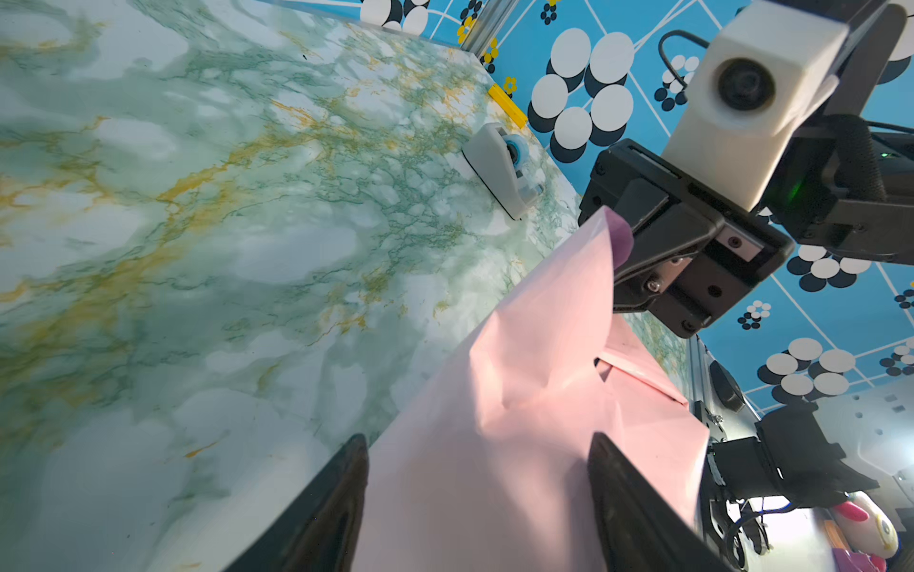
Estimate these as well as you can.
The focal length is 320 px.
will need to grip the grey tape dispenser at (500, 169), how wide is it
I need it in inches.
~2.7 in

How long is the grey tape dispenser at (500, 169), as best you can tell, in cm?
~11.4 cm

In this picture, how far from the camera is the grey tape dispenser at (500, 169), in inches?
~16.3 in

